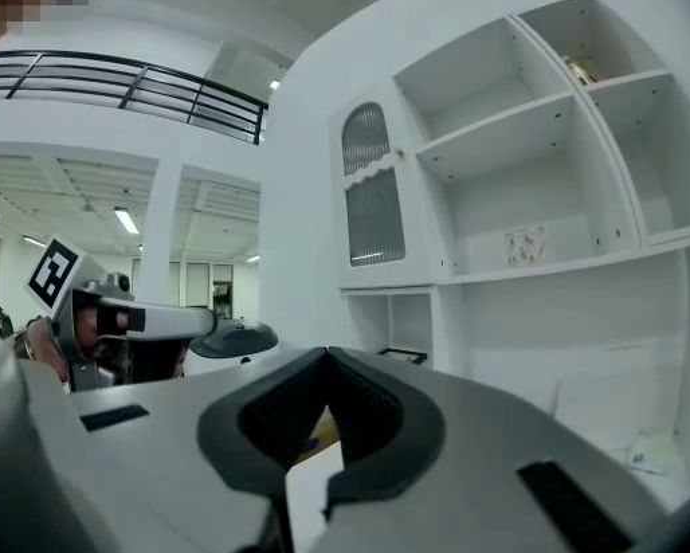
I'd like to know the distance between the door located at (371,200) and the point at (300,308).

34.5 inches

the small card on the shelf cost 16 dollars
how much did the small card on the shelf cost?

it cost 16 dollars.

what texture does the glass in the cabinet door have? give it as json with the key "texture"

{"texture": "vertical ribs"}

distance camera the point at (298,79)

53.2 inches

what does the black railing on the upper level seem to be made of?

metal, by the look of it

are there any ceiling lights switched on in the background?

yes, there are

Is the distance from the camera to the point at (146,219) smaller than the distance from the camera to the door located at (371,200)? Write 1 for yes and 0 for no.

0

